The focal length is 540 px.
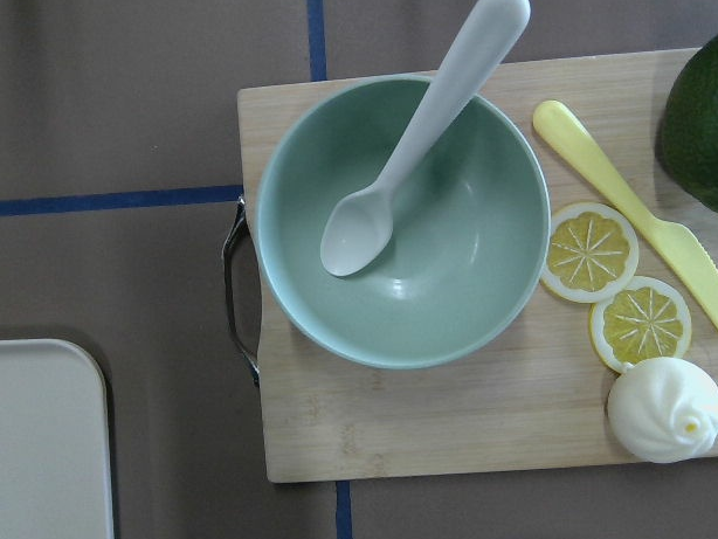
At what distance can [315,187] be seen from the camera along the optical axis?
0.284 meters

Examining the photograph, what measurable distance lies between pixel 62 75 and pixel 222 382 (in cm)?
22.1

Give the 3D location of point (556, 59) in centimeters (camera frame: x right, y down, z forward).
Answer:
(12.0, -12.8, 32.8)

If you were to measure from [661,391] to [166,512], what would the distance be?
0.304 m

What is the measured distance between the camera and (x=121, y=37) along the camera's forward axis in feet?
1.113

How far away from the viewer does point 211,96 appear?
338 millimetres

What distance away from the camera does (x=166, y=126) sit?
34.0 centimetres

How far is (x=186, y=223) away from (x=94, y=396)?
0.126m

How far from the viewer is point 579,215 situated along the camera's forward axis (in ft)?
1.037

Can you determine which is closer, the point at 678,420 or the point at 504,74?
the point at 678,420

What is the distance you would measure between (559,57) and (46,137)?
12.79 inches

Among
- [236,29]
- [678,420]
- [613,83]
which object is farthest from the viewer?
[236,29]

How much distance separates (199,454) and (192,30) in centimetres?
26.7

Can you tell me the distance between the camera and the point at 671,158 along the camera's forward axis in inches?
11.48

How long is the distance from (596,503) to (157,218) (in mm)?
326

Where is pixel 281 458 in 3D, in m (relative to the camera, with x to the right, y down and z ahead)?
(-0.047, 0.115, 0.328)

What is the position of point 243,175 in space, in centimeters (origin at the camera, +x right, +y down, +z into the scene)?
(-6.9, -5.6, 32.5)

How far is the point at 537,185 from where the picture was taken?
24.5 cm

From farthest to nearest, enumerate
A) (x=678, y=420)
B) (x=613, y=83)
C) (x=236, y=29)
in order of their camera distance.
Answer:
(x=236, y=29)
(x=613, y=83)
(x=678, y=420)

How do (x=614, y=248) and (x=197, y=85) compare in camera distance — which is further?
(x=197, y=85)

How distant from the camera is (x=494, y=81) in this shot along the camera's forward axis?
317 mm

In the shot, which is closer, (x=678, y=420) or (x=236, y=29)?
(x=678, y=420)

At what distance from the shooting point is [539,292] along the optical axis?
1.049 ft
